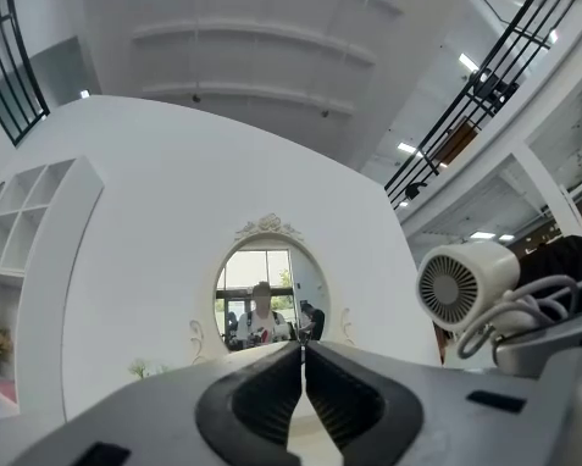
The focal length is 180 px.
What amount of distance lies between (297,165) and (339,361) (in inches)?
47.55

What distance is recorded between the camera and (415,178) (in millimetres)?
3084

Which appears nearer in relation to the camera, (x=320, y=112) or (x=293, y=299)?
(x=293, y=299)

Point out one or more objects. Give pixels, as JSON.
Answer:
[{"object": "hair dryer", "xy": [469, 284]}]

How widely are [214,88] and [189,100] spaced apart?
24.91 inches

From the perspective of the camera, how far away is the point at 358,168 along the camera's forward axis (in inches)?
194.22

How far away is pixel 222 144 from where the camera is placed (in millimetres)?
1148

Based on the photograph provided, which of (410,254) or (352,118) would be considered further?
(352,118)

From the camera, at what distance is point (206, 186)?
0.918m

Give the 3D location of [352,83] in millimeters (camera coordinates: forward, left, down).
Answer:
(3592, -1375, -3539)

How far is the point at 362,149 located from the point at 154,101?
4.720 m

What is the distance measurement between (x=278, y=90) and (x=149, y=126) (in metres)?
3.656

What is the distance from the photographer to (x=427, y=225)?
8.752ft

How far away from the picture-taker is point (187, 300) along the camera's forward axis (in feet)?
1.990

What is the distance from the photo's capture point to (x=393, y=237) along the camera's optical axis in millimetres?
1059

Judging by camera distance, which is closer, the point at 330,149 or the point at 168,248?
the point at 168,248

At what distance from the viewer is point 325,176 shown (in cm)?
117.8

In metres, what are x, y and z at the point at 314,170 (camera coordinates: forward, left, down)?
(1.185, -0.150, -0.416)
